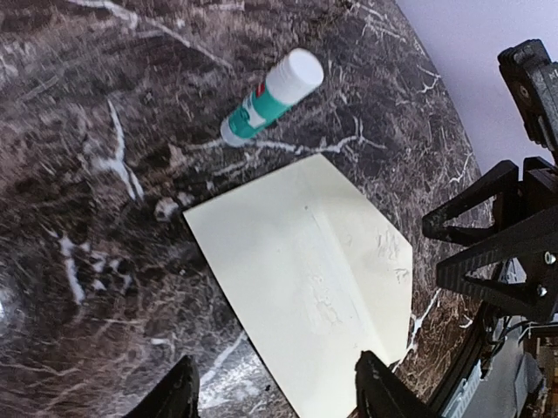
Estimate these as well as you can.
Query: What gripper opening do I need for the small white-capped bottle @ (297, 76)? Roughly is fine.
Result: Roughly 0.02 meters.
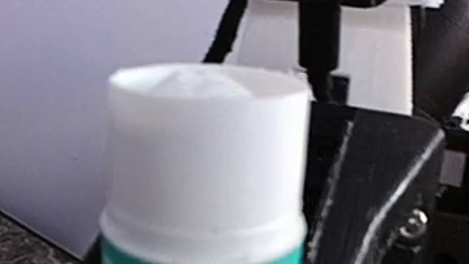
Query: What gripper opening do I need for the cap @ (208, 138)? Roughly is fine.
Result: Roughly 0.02 meters.
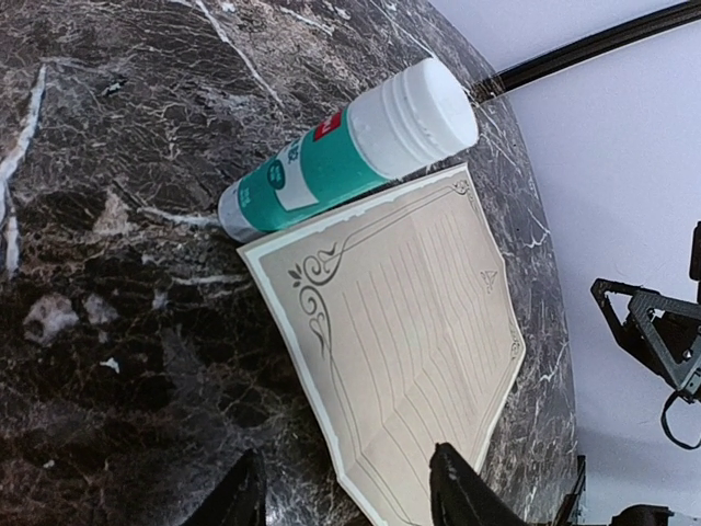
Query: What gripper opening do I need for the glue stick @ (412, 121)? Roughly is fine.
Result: Roughly 0.02 meters.
